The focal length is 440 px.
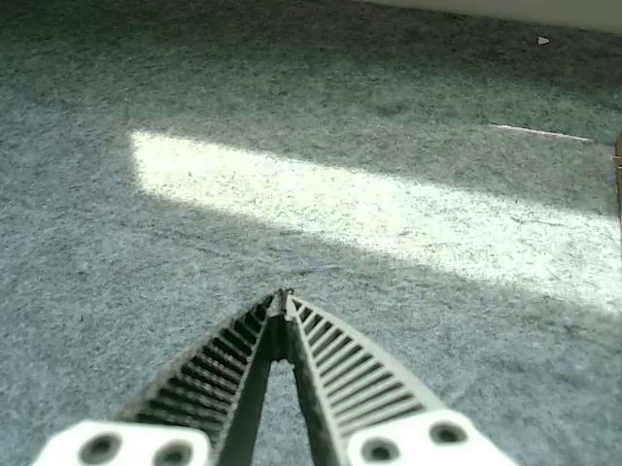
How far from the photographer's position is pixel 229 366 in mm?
99

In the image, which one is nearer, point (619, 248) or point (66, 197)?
point (619, 248)

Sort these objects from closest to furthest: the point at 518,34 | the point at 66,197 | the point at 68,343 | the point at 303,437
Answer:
the point at 303,437, the point at 68,343, the point at 66,197, the point at 518,34

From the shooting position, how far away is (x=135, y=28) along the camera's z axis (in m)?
0.383

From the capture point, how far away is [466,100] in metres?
0.317

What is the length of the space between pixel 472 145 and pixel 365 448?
0.253 meters

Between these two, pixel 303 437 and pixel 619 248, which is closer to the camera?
pixel 303 437

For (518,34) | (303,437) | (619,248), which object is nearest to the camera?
(303,437)

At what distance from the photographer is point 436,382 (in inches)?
7.51

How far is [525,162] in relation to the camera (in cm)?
27.7

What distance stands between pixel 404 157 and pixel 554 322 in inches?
5.04

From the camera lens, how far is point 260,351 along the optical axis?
4.26 inches

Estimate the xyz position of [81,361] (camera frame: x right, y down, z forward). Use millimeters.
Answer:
(-103, 58, 197)

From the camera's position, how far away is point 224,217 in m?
0.249

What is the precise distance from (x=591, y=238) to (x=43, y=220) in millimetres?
304

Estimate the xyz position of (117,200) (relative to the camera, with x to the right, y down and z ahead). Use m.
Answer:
(-0.114, -0.019, 0.258)

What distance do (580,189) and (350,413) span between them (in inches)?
9.52

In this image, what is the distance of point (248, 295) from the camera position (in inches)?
8.57

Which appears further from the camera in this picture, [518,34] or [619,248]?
[518,34]

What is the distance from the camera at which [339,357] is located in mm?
101

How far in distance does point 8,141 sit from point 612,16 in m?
0.478

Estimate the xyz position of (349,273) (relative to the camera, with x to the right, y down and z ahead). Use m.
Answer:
(0.020, 0.021, 0.226)

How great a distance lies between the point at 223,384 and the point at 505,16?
0.419 metres
